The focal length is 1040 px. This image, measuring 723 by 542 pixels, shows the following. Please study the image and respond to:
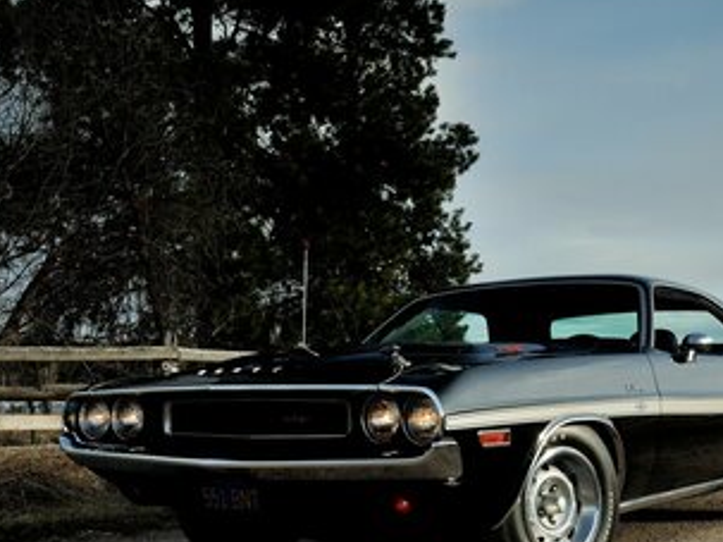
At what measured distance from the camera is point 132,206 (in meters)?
14.5

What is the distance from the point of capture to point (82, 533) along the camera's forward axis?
22.1 ft

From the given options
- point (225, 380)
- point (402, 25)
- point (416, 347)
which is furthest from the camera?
point (402, 25)

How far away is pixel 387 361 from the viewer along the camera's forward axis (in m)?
4.46

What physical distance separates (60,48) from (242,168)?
19.1ft

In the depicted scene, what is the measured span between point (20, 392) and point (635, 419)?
6.41m

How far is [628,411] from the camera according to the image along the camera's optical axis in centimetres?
484

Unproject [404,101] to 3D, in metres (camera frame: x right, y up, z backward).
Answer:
(0.88, 3.43, -21.44)

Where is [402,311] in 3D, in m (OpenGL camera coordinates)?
(0.24, -0.24, -6.20)

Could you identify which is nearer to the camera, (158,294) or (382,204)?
(158,294)

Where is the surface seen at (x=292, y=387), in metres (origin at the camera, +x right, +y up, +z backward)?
(-0.27, -0.46, -4.12)

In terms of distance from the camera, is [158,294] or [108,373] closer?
[108,373]

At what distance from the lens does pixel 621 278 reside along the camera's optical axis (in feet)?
19.0

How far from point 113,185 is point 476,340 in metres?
9.45

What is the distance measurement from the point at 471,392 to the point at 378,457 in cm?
45

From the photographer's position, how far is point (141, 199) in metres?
14.7

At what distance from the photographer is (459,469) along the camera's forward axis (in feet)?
12.9

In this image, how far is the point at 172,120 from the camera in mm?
16013

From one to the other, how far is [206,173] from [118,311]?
359cm

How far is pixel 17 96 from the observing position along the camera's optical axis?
497 inches

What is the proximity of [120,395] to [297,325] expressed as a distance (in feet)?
52.2

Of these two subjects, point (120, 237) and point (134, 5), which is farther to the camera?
point (134, 5)

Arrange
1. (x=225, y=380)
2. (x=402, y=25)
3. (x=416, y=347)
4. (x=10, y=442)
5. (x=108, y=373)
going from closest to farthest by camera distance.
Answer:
(x=225, y=380)
(x=416, y=347)
(x=10, y=442)
(x=108, y=373)
(x=402, y=25)
